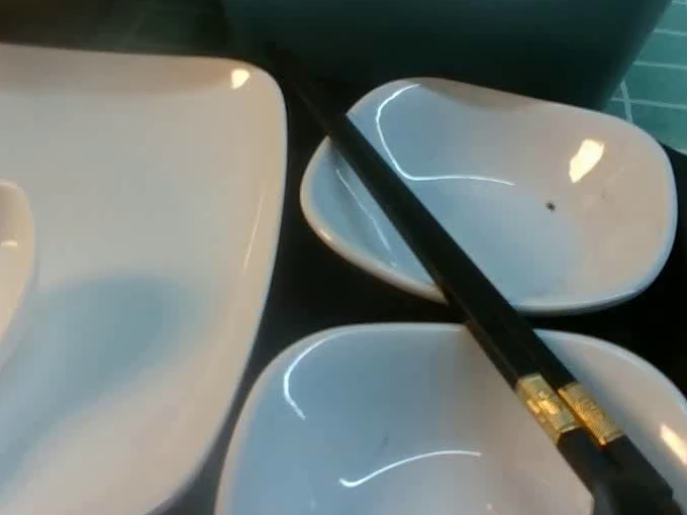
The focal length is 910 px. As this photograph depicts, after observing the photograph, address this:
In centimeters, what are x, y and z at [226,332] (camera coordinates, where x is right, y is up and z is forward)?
(-3.5, -2.3, 27.7)

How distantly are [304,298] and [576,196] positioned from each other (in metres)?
0.121

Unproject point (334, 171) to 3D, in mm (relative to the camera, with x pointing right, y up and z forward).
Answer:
(-3, 31, 336)

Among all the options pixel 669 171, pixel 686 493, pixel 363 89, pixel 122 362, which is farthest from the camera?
pixel 363 89

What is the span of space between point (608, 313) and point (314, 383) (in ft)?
0.363

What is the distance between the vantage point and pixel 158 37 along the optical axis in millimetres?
455

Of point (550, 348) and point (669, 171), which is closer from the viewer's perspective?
point (550, 348)

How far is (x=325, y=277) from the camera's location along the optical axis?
12.12 inches

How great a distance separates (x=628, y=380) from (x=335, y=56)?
0.208m

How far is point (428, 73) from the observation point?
403mm

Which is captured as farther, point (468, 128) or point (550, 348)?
point (468, 128)

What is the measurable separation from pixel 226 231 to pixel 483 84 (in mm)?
148

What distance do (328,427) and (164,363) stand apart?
0.056 m

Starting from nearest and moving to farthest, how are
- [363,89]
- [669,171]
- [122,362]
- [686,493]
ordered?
1. [686,493]
2. [122,362]
3. [669,171]
4. [363,89]

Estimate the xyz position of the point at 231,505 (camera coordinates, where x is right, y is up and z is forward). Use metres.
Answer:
(-0.027, -0.061, 0.223)

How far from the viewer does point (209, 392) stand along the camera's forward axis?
0.843 ft

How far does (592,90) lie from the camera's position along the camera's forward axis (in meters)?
0.407

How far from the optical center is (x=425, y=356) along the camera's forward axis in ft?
0.881

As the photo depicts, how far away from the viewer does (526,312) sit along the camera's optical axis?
10.94 inches

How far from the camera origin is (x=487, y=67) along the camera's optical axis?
39.6 centimetres

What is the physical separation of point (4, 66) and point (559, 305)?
25.0 cm

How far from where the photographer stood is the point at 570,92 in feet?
1.339
